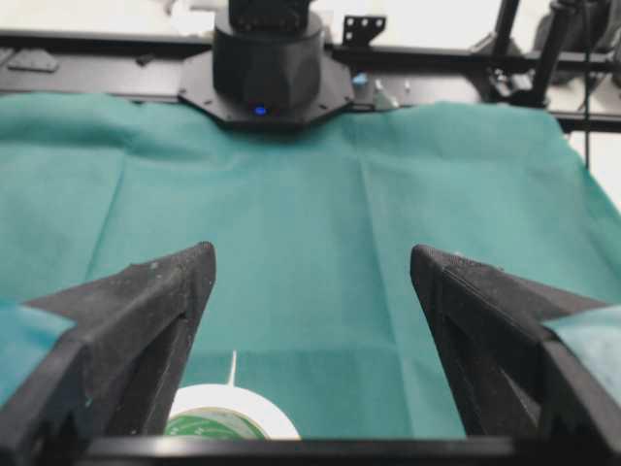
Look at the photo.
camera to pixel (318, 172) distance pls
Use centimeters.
Pixel (318, 172) sits about 65.2 cm away.

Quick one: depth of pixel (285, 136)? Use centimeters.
Looks like 70.6 cm.

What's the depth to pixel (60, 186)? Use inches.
Its depth is about 23.9 in.

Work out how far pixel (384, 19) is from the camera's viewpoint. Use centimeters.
That's 87.5 cm.

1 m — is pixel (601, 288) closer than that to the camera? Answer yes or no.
yes

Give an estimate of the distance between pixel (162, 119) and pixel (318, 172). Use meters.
~0.190 m

